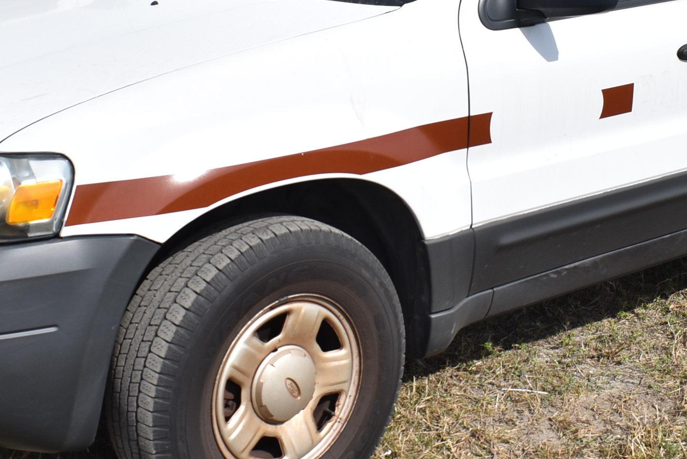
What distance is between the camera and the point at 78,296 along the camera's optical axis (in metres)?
2.71

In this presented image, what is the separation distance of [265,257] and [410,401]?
43.4 inches

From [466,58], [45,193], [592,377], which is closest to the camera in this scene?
[45,193]

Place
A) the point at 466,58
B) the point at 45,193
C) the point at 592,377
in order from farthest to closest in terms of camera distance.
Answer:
the point at 592,377
the point at 466,58
the point at 45,193

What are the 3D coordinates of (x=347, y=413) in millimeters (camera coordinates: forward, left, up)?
(3214, -12, -461)

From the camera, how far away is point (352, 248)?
3063 millimetres

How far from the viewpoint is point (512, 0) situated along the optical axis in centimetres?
327

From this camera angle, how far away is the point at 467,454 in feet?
11.5

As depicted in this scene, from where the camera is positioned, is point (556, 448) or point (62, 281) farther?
point (556, 448)

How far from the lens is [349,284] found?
10.1 feet

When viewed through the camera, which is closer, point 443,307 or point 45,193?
point 45,193

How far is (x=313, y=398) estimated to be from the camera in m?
3.14

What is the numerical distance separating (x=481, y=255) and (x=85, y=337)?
44.6 inches

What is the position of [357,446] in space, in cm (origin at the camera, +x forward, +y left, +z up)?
(325, -4, -55)

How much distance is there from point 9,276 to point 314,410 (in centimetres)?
90

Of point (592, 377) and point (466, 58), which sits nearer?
point (466, 58)

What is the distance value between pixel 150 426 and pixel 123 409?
0.08 metres

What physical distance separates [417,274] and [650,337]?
1308 mm

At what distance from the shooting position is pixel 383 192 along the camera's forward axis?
10.4ft

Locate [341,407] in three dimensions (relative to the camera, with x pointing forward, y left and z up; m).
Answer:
(3.21, 0.00, -0.45)

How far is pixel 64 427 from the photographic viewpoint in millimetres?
2825

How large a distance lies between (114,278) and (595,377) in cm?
186

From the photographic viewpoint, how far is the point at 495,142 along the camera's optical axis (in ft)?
10.9
